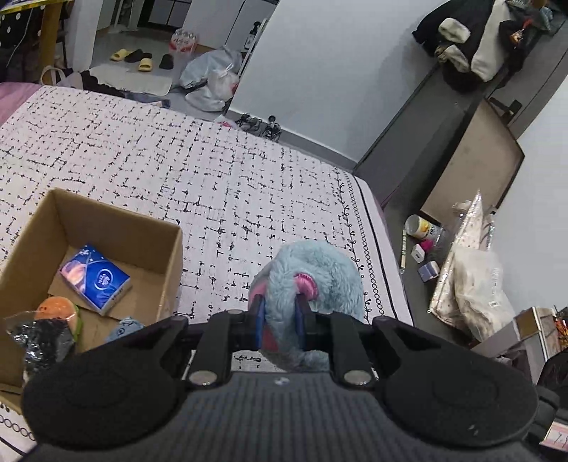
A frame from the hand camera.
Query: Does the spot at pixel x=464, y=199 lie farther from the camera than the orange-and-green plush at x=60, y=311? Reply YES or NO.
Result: YES
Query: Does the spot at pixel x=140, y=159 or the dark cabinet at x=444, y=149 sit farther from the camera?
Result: The dark cabinet at x=444, y=149
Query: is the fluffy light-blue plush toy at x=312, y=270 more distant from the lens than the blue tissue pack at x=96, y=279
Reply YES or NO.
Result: NO
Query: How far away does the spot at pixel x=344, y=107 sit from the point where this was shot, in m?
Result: 1.41 metres
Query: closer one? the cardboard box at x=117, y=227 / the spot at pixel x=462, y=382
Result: The spot at pixel x=462, y=382
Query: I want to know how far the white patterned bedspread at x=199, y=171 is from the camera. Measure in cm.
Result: 45 centimetres
